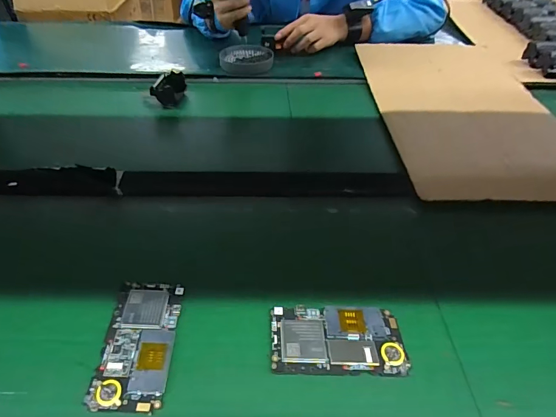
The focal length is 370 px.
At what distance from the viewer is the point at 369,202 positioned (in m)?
0.503

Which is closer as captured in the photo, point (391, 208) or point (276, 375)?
point (276, 375)

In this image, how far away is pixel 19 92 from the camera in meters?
0.750

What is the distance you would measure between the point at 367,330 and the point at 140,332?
220mm

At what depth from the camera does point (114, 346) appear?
33.8cm

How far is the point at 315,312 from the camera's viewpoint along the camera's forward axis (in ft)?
1.236

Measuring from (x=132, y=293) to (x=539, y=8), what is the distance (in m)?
1.211

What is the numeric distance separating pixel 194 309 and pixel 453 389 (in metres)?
0.248

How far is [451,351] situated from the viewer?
0.363 meters

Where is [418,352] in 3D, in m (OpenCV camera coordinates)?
(0.131, 0.135, 0.357)

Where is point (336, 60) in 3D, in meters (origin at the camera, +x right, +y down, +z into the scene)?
(0.130, -0.332, 0.840)

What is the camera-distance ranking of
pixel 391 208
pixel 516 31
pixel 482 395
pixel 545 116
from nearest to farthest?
pixel 482 395, pixel 391 208, pixel 545 116, pixel 516 31

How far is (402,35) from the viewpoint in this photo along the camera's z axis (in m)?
0.940

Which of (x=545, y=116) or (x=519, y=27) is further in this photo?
(x=519, y=27)

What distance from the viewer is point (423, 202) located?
0.504 meters

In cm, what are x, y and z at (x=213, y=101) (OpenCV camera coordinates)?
(-12.7, -20.9, 71.1)

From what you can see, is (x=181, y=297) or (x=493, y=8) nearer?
(x=181, y=297)

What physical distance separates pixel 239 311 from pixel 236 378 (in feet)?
0.219

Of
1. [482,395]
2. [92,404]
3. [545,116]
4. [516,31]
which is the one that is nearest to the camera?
[92,404]

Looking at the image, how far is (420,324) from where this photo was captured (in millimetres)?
379

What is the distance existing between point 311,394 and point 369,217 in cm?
23.9

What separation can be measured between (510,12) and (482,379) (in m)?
1.069

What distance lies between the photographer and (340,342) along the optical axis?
1.170 ft
